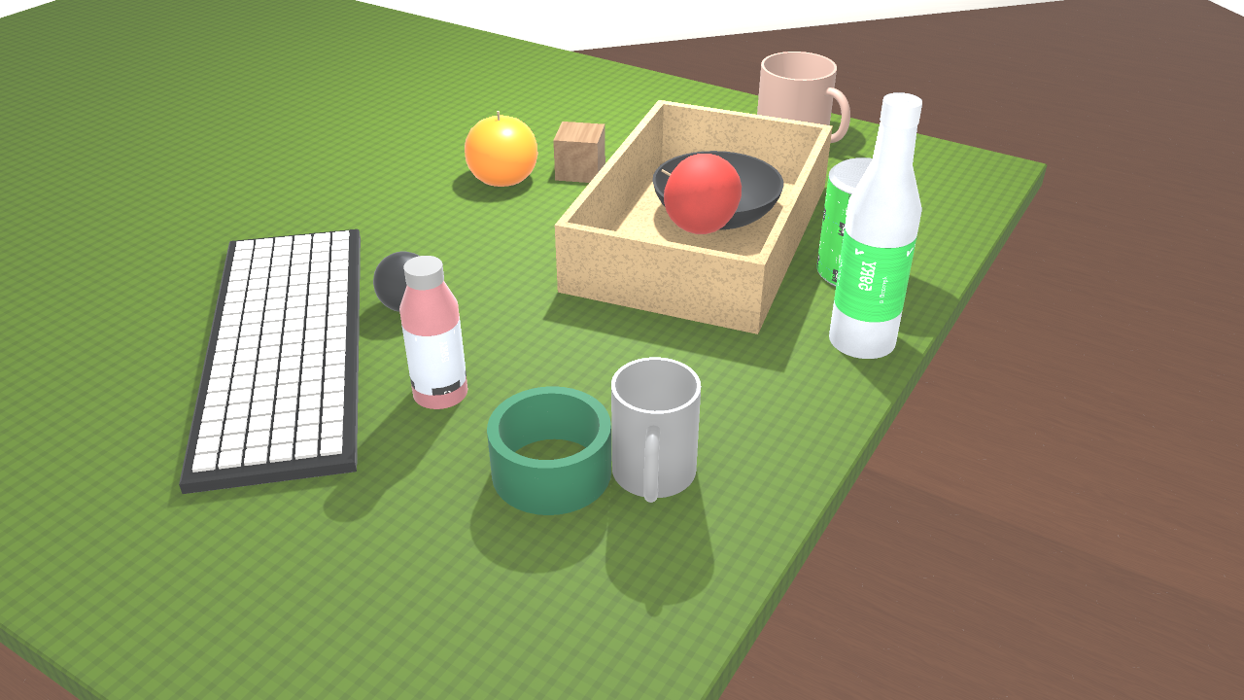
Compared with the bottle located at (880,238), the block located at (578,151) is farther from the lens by 32 cm.
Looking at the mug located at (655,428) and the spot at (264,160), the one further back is the spot at (264,160).
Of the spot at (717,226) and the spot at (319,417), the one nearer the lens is the spot at (319,417).
